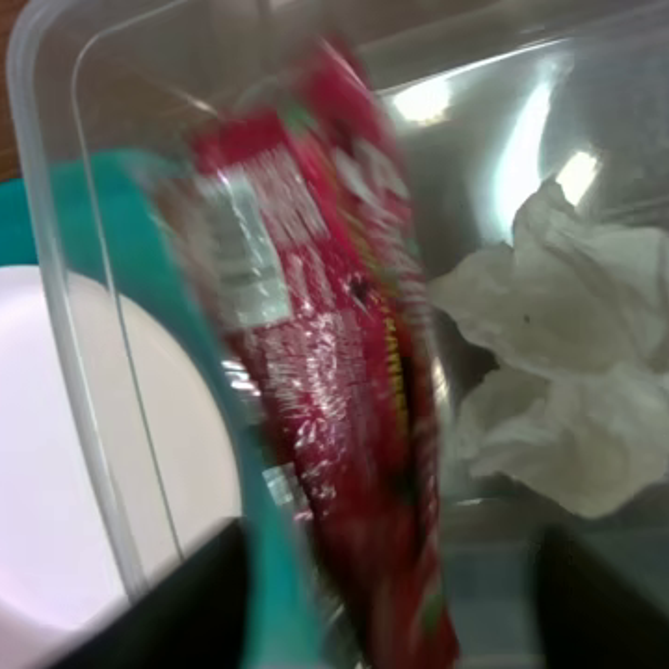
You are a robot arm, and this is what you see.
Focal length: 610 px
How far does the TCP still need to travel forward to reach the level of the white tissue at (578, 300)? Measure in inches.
3.8 inches
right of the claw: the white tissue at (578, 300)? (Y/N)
Y
